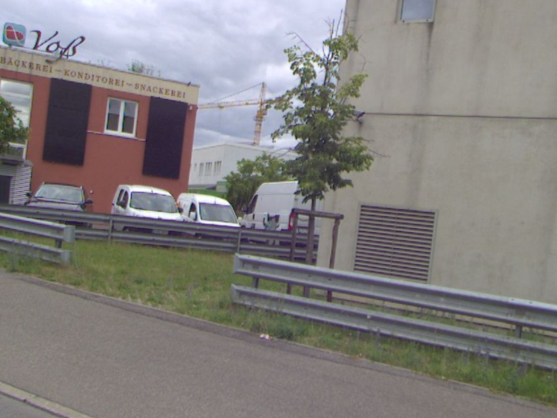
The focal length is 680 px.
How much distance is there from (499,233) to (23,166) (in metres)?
22.9

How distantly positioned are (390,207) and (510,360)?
6.04 m

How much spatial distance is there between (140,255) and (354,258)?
6038mm

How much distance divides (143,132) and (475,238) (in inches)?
846

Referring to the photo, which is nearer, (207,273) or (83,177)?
(207,273)

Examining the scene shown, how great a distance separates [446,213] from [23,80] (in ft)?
73.1

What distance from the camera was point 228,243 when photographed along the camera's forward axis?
21.5 metres

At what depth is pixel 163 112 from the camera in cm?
3162

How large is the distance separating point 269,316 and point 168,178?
23.0m

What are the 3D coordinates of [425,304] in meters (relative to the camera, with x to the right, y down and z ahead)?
(1.90, 1.18, 8.75)

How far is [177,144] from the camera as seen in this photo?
31.9 meters

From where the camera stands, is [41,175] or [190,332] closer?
[190,332]

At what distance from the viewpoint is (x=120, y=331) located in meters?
8.17

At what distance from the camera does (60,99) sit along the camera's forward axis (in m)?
29.9

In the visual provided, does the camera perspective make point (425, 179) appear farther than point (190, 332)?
Yes

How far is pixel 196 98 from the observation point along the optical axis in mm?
32263

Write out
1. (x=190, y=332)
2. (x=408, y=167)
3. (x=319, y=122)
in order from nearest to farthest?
(x=190, y=332) < (x=319, y=122) < (x=408, y=167)

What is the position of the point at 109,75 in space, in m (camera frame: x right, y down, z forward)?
(-7.53, -5.68, 30.75)

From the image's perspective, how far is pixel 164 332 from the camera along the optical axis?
840 cm

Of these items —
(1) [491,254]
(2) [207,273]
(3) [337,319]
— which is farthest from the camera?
(2) [207,273]

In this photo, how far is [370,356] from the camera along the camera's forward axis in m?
8.08

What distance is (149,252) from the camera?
60.5 feet

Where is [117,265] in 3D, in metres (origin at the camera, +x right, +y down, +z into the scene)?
(-3.40, 1.16, 14.42)
